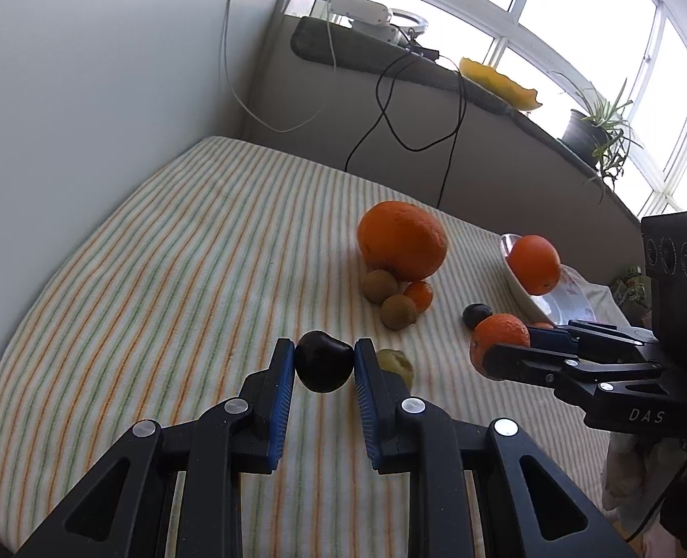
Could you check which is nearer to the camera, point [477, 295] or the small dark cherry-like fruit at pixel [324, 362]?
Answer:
The small dark cherry-like fruit at pixel [324, 362], I think.
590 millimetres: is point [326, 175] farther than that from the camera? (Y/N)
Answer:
N.
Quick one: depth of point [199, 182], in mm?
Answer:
Maybe 261 millimetres.
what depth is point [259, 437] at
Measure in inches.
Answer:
Looks like 3 inches.
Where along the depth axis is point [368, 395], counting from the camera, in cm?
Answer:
Its depth is about 9 centimetres.
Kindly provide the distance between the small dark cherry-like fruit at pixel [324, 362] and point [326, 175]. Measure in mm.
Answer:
Looks like 287 millimetres.
